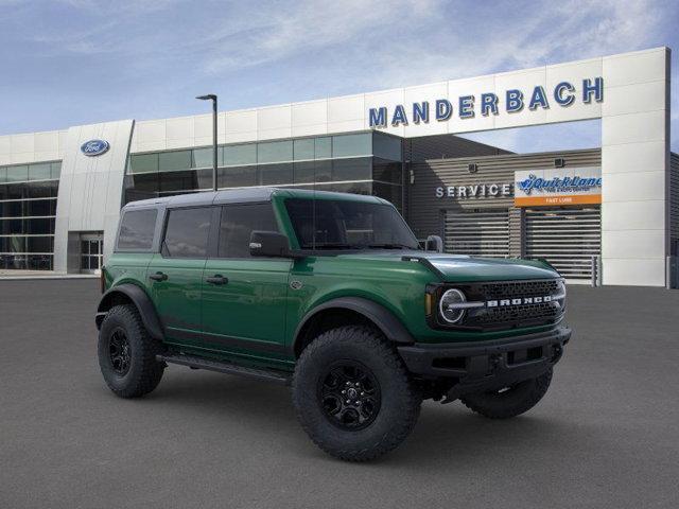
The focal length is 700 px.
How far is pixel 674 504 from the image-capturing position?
4.10 metres

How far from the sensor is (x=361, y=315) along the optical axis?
5156 millimetres

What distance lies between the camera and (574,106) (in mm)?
28859

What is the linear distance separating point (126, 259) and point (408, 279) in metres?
3.61

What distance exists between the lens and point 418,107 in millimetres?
32500

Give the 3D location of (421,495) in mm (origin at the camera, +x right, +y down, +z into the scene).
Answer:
(494, 1449, 4223)

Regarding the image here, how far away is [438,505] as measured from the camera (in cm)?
406

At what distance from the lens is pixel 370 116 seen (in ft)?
111

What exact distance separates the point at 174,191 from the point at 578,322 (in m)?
28.0

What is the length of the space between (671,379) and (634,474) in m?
3.89

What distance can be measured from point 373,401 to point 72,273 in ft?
132

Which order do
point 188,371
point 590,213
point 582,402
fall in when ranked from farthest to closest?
1. point 590,213
2. point 188,371
3. point 582,402

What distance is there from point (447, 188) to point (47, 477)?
94.6ft

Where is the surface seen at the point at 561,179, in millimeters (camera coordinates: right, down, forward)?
(9213, -3100, 29156)

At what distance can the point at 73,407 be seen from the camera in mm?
6512

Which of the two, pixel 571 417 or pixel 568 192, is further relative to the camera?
pixel 568 192

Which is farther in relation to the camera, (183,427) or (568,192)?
(568,192)

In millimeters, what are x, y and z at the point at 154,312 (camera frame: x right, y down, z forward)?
(-1777, 555, 6750)

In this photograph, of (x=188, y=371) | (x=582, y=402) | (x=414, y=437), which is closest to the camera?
(x=414, y=437)

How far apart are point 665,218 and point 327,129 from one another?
1585 cm

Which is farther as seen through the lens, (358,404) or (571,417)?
(571,417)

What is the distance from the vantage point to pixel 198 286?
6.24 metres

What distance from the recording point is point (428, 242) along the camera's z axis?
22.5ft
